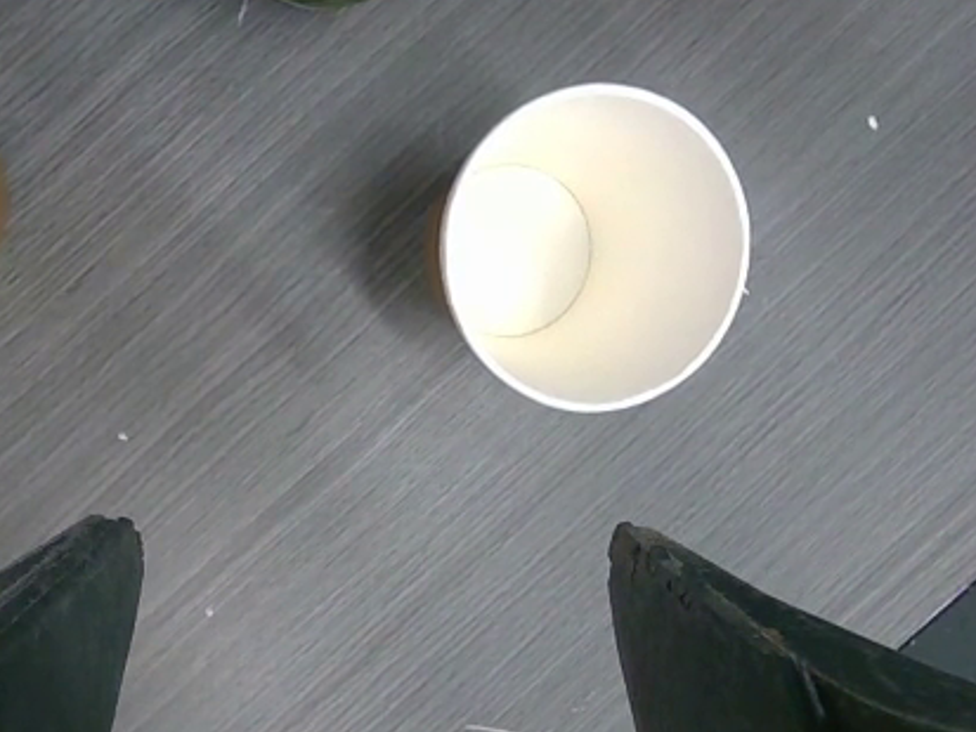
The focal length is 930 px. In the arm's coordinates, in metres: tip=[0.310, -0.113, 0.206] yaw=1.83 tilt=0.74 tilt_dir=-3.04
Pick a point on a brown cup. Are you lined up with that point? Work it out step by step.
Brown cup: pixel (596, 246)
Spot straight below the gripper: (300, 394)
Gap right in the picture ≈ 0.107 m
Gap up in the picture ≈ 0.052 m
Picture right, in the arm's axes = (cos(yaw), sin(yaw)) = (cos(1.83), sin(1.83)) = (-0.256, 0.967)
Picture up, in the arm's axes = (-sin(yaw), cos(yaw)) = (-0.967, -0.256)
Move = gap right × picture right + gap up × picture up = 0.107 × (-0.256, 0.967) + 0.052 × (-0.967, -0.256) = (-0.078, 0.090) m
Goal = tip + move = (0.310, -0.113) + (-0.078, 0.090) = (0.232, -0.023) m
Length of the move = √((-0.078)² + 0.090²) = 0.119 m
Lined up (within 0.02 m)? 0.119 ≥ 0.02, so no
